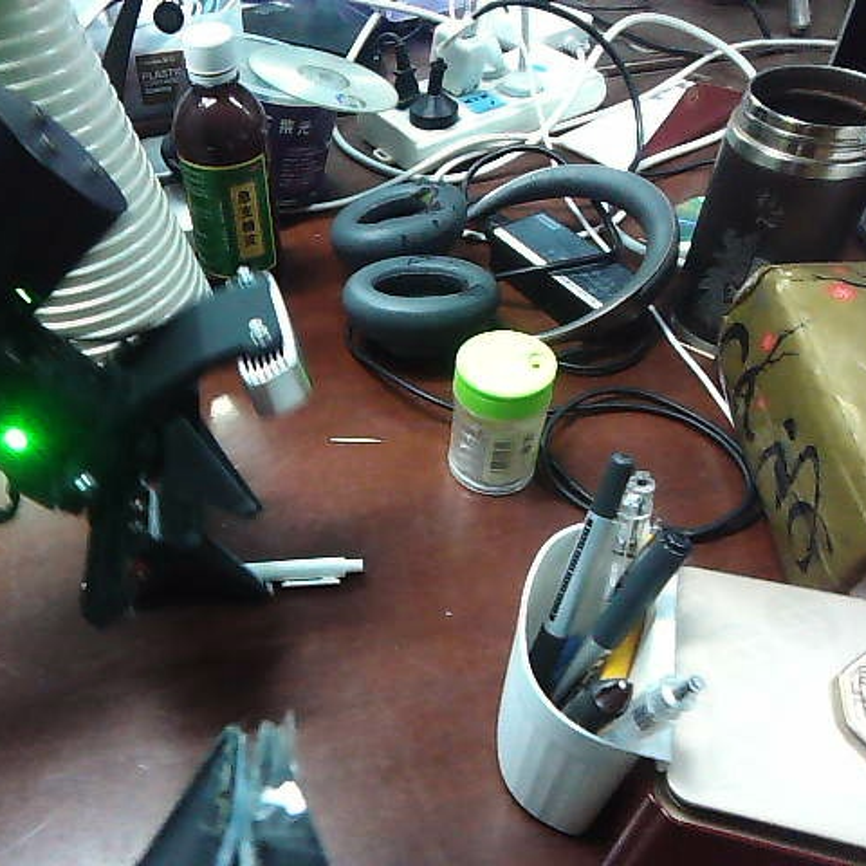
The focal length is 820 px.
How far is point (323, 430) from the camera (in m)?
0.501
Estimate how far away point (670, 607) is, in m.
0.297
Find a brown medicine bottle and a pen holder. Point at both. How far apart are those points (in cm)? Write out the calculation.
Brown medicine bottle: at (219, 121), depth ≈ 50.8 cm
Pen holder: at (563, 771), depth ≈ 29.3 cm
Difference across the image ≈ 34.5 cm
Depth difference = 50.8 - 29.3 = 21.5 cm
Total distance = √(difference across the image² + depth difference²) = √(34.5² + 21.5²) = 40.7 cm
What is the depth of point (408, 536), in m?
0.444
